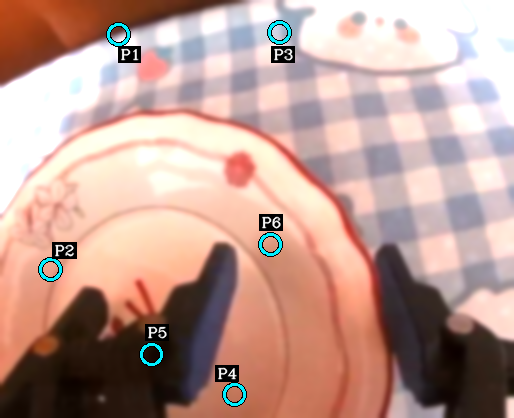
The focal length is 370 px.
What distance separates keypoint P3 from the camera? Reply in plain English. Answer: 178mm.
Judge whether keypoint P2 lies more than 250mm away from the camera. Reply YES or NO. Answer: NO
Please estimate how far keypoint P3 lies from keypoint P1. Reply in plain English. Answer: Estimated: 116mm.
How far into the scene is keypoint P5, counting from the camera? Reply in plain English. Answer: Depth: 75mm.
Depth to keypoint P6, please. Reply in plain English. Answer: Depth: 122mm.
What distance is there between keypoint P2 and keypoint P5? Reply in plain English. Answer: Straight line: 105mm.
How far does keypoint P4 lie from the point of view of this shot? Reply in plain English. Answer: That's 121mm.
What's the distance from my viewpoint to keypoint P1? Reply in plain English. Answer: About 215mm.
